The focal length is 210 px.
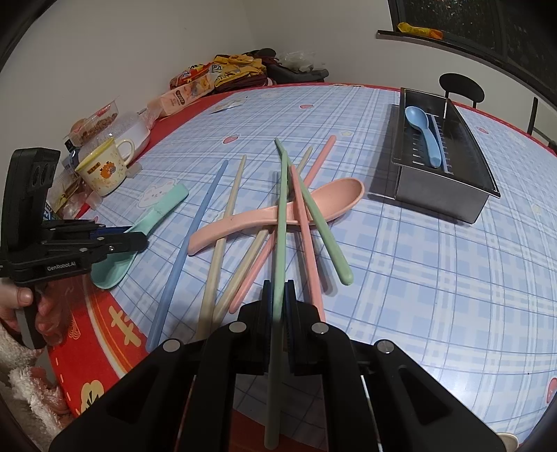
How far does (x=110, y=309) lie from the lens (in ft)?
0.482

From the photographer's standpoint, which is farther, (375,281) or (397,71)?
(397,71)

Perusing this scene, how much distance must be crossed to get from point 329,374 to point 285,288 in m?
0.062

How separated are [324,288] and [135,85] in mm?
903

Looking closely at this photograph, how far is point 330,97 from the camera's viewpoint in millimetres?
364

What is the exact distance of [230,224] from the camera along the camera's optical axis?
0.507 ft

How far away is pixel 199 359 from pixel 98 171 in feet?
1.253

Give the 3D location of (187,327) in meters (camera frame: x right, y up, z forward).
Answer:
(-0.062, -0.066, 0.128)

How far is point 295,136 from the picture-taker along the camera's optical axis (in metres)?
0.267

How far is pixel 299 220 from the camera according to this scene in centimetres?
14.7

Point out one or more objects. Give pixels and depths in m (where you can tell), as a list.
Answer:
- blue spoon (423,128): 0.199 m
- black chair (461,87)
- steel utensil tray (449,194): 0.123 m
- green chopstick (281,215): 0.151 m
- yellow-rimmed mug (104,170): 0.275 m

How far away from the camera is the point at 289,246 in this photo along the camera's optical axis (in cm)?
15.4

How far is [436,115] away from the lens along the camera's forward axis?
260 mm

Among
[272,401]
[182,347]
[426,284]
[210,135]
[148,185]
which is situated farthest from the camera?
[210,135]

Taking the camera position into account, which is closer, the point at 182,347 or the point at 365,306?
the point at 182,347

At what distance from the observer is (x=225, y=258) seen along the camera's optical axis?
0.159 m

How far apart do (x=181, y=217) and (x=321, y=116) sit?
0.848 feet

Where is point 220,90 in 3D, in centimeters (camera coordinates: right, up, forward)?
(-22.5, 55.9, 69.3)
